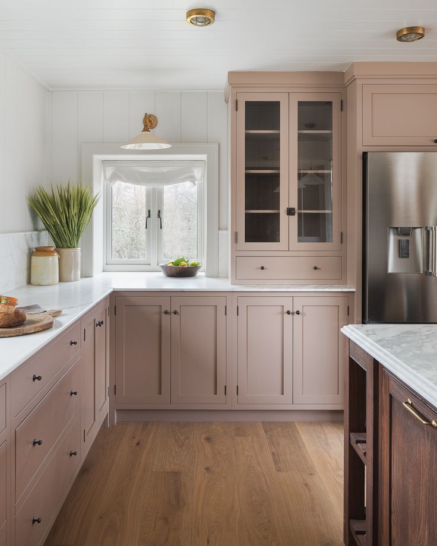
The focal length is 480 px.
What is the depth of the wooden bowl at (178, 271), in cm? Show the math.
Edges: (160, 267), (200, 267)
Real span: about 30.7 cm
Span in pixels = 200 - 160 = 40 px
Depth = focal length * real span / span in pixels = 480 * 30.7 / 40 = 368.4 cm
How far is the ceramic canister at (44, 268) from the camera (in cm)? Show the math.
Edges: (44, 246), (44, 285)
Real span: about 26.5 cm
Span in pixels = 285 - 246 = 39 px
Depth = focal length * real span / span in pixels = 480 * 26.5 / 39 = 326.2 cm
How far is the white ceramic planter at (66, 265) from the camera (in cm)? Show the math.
Edges: (68, 248), (68, 282)
Real span: about 24.8 cm
Span in pixels = 282 - 248 = 34 px
Depth = focal length * real span / span in pixels = 480 * 24.8 / 34 = 350.1 cm
